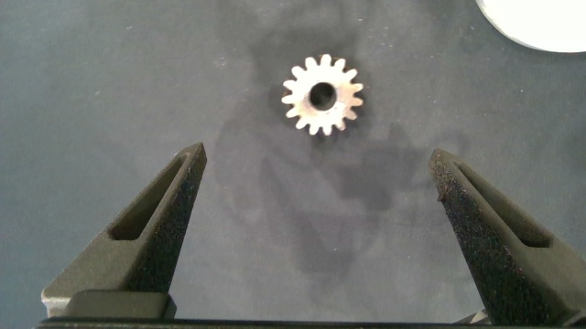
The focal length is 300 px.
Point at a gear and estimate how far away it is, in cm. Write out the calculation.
Location: (322, 100)
Opposite edges: (287, 95), (353, 95)
Size in pixels = 353 - 287 = 66 px
Real size ≈ 3.6 cm
Distance from the camera = focal length * real size / size in pixels = 300 * 3.6 / 66 = 16.4 cm
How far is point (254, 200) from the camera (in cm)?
21.0
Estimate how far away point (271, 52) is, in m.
0.173
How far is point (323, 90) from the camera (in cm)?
16.4
